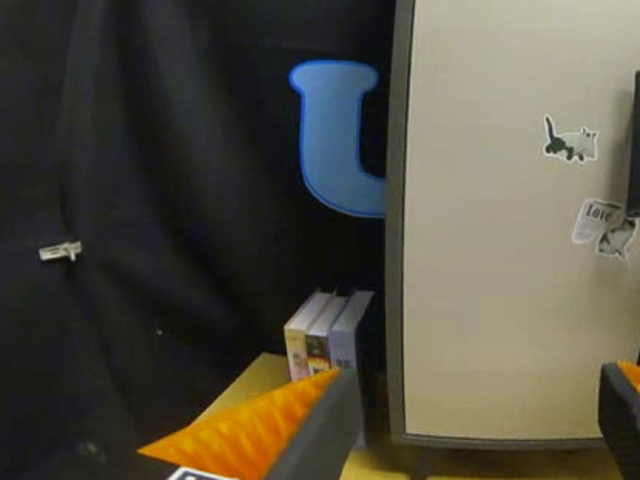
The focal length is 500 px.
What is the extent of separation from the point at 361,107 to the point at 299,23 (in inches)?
8.13

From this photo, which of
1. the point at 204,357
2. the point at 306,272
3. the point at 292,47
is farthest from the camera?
the point at 204,357

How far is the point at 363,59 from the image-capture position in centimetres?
79.9

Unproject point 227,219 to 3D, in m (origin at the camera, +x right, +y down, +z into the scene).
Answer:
(-0.182, -0.038, 0.961)

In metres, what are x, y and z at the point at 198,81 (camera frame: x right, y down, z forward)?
(-0.245, -0.320, 0.876)

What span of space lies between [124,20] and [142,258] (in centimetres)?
54.0

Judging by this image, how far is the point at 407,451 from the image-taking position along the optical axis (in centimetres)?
73.6

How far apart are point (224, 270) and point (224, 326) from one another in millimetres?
144

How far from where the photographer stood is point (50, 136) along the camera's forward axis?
0.864 m

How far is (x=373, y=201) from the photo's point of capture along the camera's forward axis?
88.6 centimetres

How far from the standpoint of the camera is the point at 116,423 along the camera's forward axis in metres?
1.047

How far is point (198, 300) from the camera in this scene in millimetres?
1034

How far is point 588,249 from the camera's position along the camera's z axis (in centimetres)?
42.3

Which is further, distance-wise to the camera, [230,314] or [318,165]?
[230,314]

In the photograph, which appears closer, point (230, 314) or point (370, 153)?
point (370, 153)

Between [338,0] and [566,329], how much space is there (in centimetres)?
70.0

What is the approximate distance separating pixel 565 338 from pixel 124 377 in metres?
0.979

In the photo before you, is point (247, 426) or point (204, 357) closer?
point (247, 426)

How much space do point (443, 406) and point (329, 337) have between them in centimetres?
19.1

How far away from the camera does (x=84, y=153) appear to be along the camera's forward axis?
92.1 cm

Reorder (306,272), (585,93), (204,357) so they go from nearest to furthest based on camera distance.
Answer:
(585,93) < (306,272) < (204,357)

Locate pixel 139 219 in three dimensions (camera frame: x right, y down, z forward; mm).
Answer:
(-381, -29, 991)

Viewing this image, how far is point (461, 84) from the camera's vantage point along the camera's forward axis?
0.406 meters
